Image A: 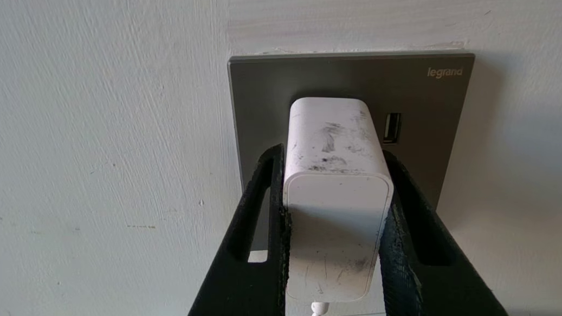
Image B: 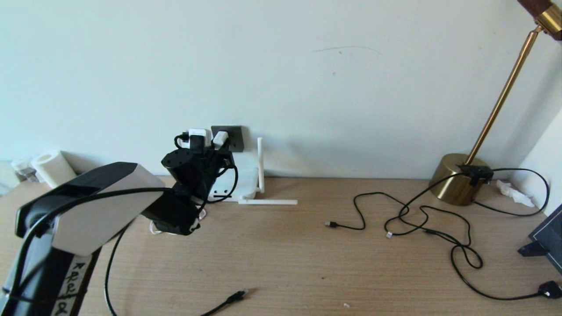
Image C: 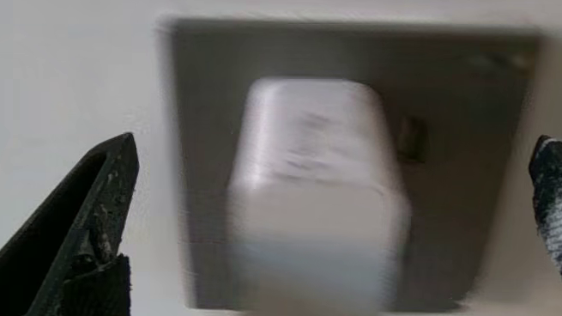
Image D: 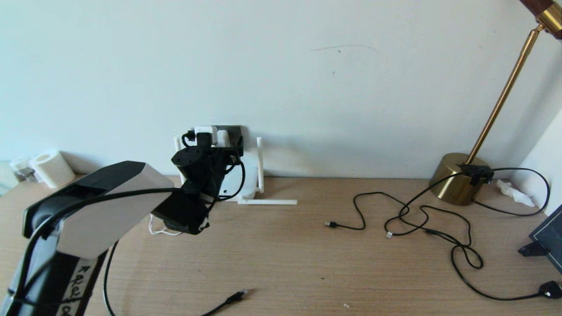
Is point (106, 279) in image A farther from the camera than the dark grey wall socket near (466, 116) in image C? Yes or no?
Yes.
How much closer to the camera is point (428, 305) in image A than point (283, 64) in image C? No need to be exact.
0.07 m.
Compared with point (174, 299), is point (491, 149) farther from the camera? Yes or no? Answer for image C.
No.
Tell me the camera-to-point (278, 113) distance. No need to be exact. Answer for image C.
0.11 m.
